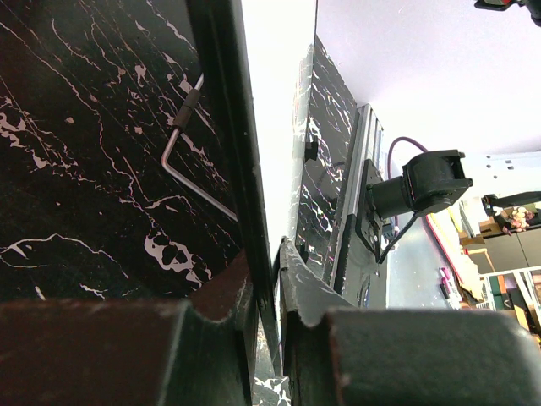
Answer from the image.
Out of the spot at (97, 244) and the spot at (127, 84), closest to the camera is the spot at (97, 244).
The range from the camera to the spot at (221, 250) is 28.2 cm.
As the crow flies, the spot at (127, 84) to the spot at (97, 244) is 13.0 cm.
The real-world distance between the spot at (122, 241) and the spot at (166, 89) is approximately 14.3 cm.
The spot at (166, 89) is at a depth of 28.5 cm.
